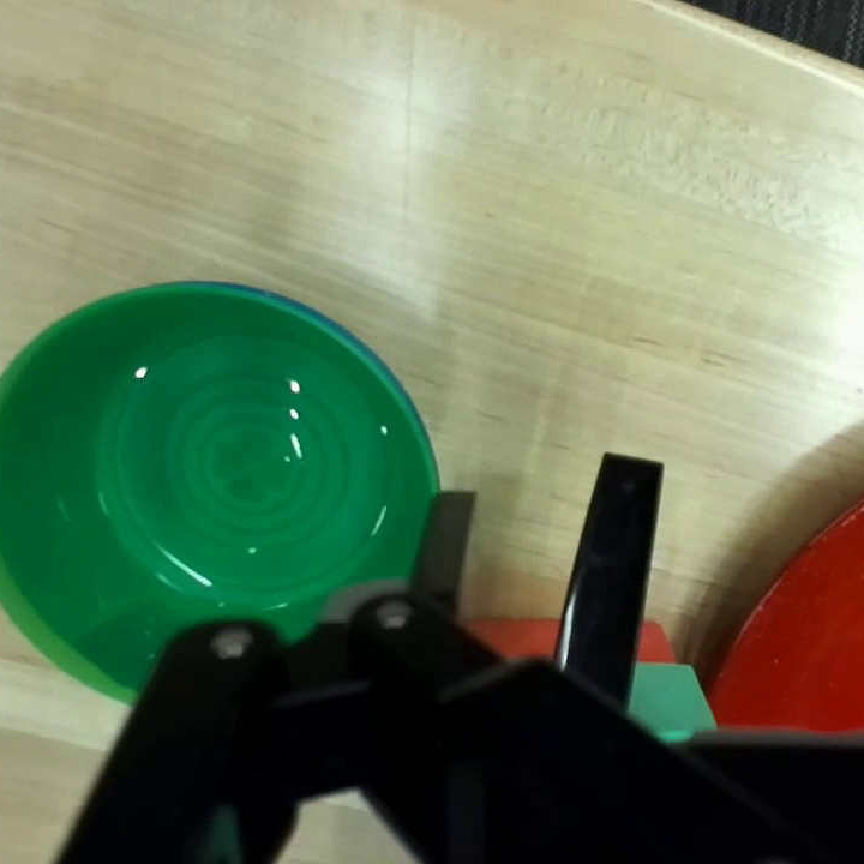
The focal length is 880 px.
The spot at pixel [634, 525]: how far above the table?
6.6 centimetres
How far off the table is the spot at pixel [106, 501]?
1.7 centimetres
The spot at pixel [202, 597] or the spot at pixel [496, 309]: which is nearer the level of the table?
the spot at pixel [496, 309]
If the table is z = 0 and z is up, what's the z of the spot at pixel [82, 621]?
4.6 centimetres
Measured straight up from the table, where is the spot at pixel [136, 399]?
1.5 centimetres
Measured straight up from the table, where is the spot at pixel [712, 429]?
0.0 centimetres
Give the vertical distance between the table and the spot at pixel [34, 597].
5.0 centimetres
